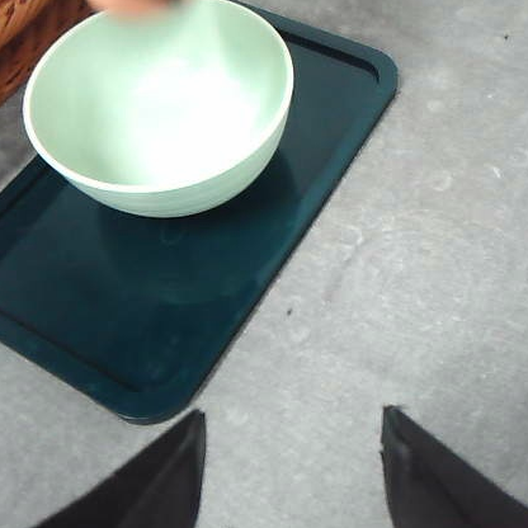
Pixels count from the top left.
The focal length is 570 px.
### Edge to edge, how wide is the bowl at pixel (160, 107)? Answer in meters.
around 0.127 meters

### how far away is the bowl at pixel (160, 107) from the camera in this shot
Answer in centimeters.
around 33.6 centimeters

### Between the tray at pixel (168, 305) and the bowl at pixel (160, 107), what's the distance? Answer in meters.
around 0.121 meters

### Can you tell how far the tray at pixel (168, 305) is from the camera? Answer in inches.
around 11.7 inches

